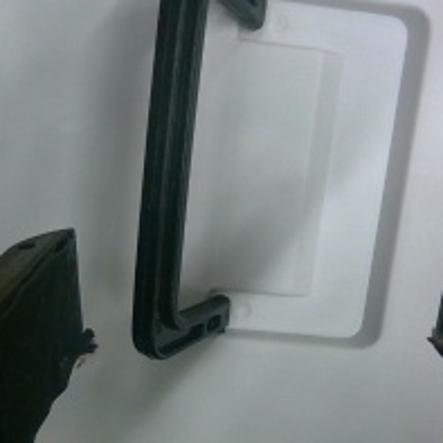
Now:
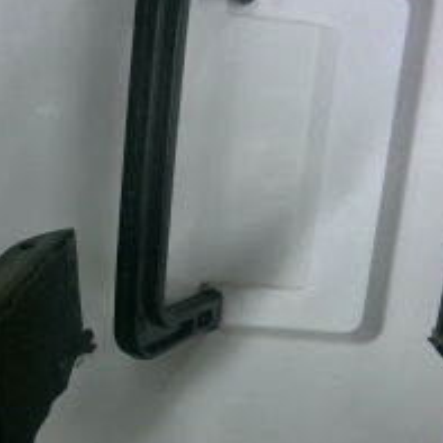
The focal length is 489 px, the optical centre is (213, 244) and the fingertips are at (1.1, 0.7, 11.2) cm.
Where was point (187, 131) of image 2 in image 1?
[200, 147]
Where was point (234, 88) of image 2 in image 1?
[243, 108]
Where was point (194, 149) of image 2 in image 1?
[206, 165]
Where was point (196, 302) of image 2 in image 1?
[206, 307]
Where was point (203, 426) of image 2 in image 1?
[210, 424]
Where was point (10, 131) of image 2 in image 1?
[34, 145]
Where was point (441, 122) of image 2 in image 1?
[437, 141]
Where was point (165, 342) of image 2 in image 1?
[178, 344]
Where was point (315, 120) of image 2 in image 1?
[319, 138]
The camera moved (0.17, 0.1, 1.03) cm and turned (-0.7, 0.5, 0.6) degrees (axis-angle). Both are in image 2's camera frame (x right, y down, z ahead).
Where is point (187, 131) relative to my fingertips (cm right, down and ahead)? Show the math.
Match in image 1: (200, 147)
Lens distortion: small
Without the rotation = (200, 147) rotated by (0.7, -0.5, -0.6) degrees = (195, 141)
Shift in y = 141 − 131 = 10 px
Pixels from centre = 141 − 244 = -103 px
Depth = (focal length × move down − pixels from centre × move ahead) / shift = (489 × 0.1 − (-103) × 1.03) / 10 = (48.9 − (-106.09)) / 10 = 154.99 / 10 = 15.5 cm
Right of the camera = (x − centre x) × depth / focal length = (187 − 213) × 15.5 / 489 = -0.8 cm
Down from the camera = (y − centre y) × depth / focal length = (131 − 244) × 15.5 / 489 = -3.6 cm
From the fingertips = (right, down, depth) − fingertips = (-0.8, -3.6, 15.5) − (1.1, 0.7, 11.2) = (-1.9, -4.3, 4.3) cm
If I closed now, would that point be between the fingertips? no
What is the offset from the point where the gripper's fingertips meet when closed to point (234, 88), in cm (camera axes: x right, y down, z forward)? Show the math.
Match in image 1: (243, 108)
Lens distortion: small
Without the rotation = (243, 108) rotated by (0.7, -0.5, -0.6) degrees = (237, 101)
Shift in y = 101 − 88 = 13 px
Pixels from centre = 101 − 244 = -143 px
Depth = (focal length × move down − pixels from centre × move ahead) / shift = (489 × 0.1 − (-143) × 1.03) / 13 = (48.9 − (-147.29)) / 13 = 196.19 / 13 = 15.1 cm
Right of the camera = (x − centre x) × depth / focal length = (234 − 213) × 15.1 / 489 = 0.6 cm
Down from the camera = (y − centre y) × depth / focal length = (88 − 244) × 15.1 / 489 = -4.8 cm
From the fingertips = (right, down, depth) − fingertips = (0.6, -4.8, 15.1) − (1.1, 0.7, 11.2) = (-0.5, -5.5, 3.9) cm
If I closed now, would that point be between the fingertips? no
